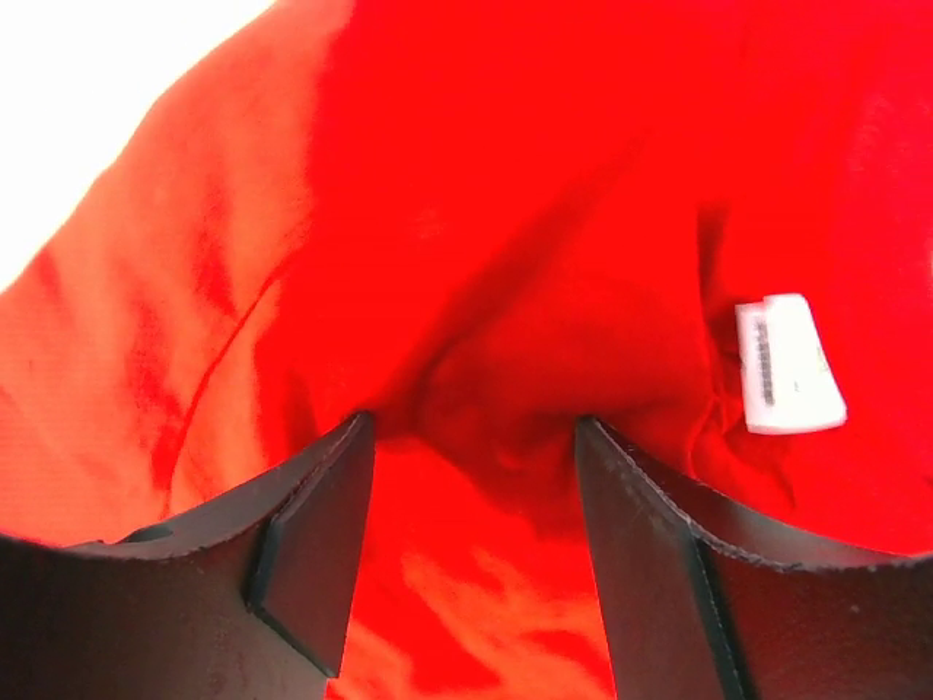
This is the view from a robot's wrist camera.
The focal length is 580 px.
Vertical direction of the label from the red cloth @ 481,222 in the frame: down
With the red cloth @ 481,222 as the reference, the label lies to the right in the picture.
